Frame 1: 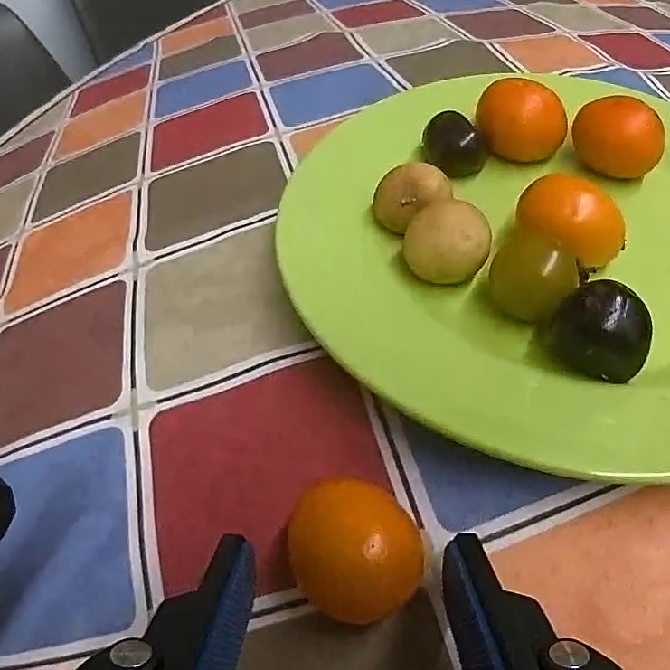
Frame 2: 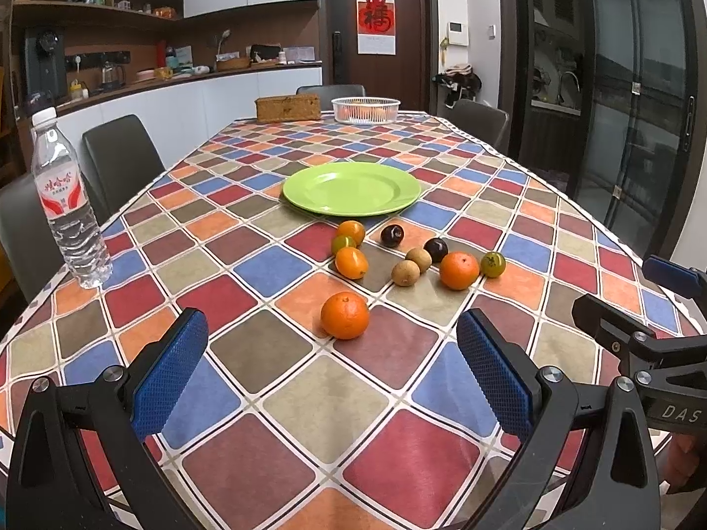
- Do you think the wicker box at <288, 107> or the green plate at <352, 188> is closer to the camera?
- The green plate
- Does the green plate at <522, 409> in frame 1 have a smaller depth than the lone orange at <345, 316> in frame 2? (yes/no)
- Yes
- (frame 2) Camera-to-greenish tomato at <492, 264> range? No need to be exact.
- 289 millimeters
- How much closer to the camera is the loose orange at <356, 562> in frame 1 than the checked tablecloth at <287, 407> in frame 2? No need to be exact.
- 73 millimeters
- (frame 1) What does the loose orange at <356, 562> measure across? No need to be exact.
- 29 millimeters
